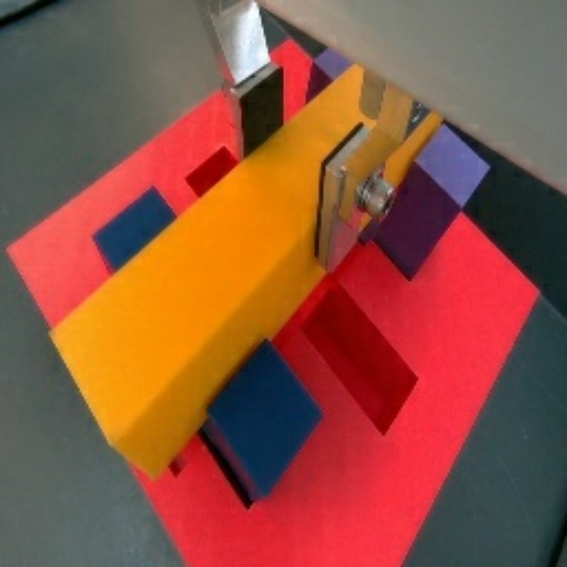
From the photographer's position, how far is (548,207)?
25.4 centimetres

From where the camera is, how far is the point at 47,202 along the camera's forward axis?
0.861 ft

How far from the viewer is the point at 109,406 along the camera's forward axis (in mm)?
93

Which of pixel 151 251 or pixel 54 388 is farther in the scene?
pixel 54 388

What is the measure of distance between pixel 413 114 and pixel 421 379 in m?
0.13

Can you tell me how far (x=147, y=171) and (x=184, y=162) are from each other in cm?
2.4

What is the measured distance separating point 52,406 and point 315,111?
20.5cm

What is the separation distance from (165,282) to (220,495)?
89 mm

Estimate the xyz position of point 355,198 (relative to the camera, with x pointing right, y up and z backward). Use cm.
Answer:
(2.5, 2.0, -11.0)

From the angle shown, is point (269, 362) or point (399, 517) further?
point (399, 517)

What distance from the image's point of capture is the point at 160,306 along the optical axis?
0.11 metres

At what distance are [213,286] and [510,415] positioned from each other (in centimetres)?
24.4

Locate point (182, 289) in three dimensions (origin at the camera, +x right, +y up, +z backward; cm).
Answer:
(-3.0, -0.1, -10.9)

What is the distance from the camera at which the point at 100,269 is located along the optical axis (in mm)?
191

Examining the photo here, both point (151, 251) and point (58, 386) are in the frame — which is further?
point (58, 386)

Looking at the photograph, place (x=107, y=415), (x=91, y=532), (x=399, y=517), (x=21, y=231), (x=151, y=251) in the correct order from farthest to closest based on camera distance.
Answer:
(x=21, y=231), (x=91, y=532), (x=399, y=517), (x=151, y=251), (x=107, y=415)

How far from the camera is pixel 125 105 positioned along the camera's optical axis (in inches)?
12.00

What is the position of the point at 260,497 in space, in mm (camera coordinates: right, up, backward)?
(-6, -57, -123)

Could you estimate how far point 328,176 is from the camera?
109 millimetres

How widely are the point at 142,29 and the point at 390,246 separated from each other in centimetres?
29.7

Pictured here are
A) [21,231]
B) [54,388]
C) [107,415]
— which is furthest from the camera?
[21,231]

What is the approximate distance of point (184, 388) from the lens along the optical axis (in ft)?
0.34

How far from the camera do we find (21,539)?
18.9 cm
